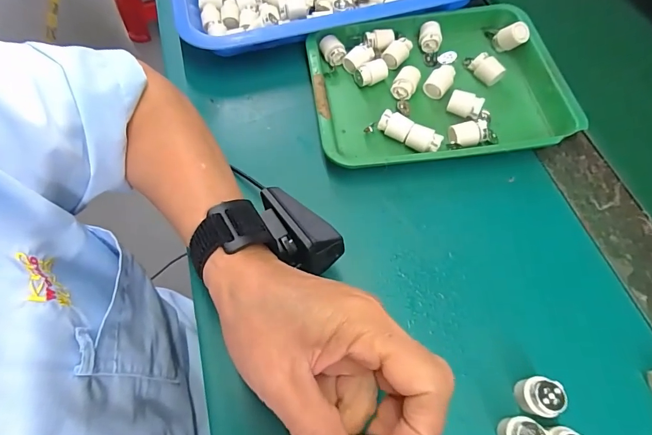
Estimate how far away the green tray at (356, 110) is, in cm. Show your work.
Endpoints: (315, 109), (562, 75)
True span ≈ 23.0 cm
Apparent span = √((562 - 315)² + (109 - 75)²) = 249 px
Focal length ≈ 400 px
Distance = focal length × true span / apparent span = 400 × 23.0 / 249 = 36.9 cm
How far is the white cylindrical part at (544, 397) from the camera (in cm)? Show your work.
Endpoints: (514, 397), (567, 397)
True span ≈ 3.3 cm
Apparent span = 567 - 514 = 53 px
Distance = focal length × true span / apparent span = 400 × 3.3 / 53 = 24.9 cm
